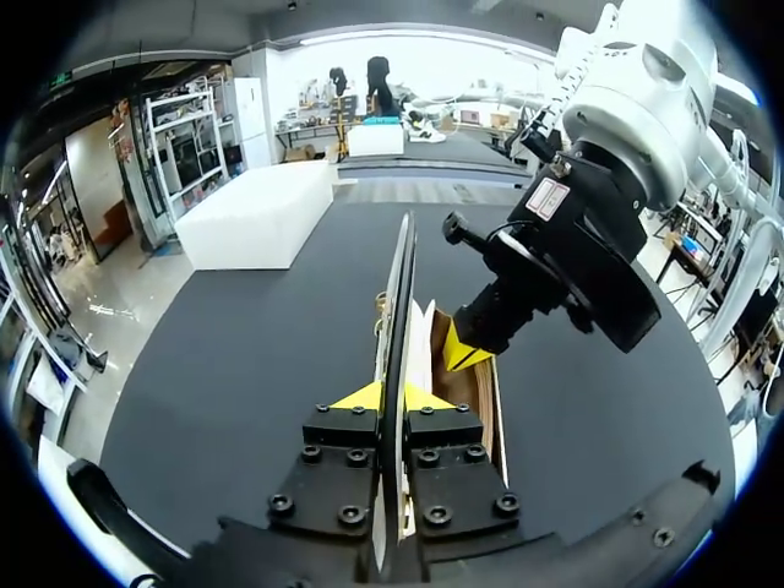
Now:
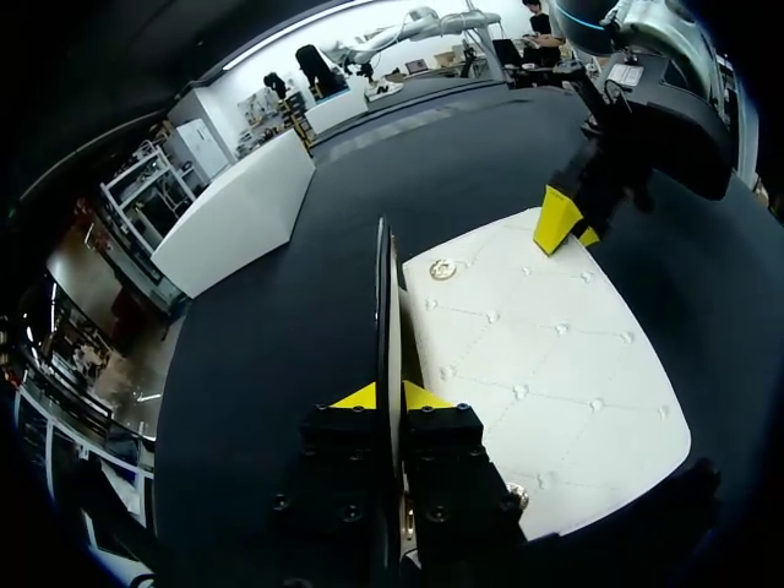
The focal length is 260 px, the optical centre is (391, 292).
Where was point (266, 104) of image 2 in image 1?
[322, 93]
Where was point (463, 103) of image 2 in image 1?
[479, 190]
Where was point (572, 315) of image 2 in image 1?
hidden
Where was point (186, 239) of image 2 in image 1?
[211, 228]
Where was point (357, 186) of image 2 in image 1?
[355, 244]
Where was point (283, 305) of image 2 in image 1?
[269, 321]
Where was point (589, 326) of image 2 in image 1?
hidden
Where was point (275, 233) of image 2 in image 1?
[280, 257]
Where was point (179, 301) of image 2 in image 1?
[168, 241]
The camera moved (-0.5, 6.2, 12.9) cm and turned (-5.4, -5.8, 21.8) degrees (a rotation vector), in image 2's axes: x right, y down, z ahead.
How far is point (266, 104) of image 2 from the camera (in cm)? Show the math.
Match in image 1: (322, 93)
Lens distortion: too large to triangulate
Estimated depth ≈ 358.8 cm
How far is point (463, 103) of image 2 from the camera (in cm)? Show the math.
Match in image 1: (479, 190)
Lens distortion: too large to triangulate
Estimated depth ≈ 69.0 cm
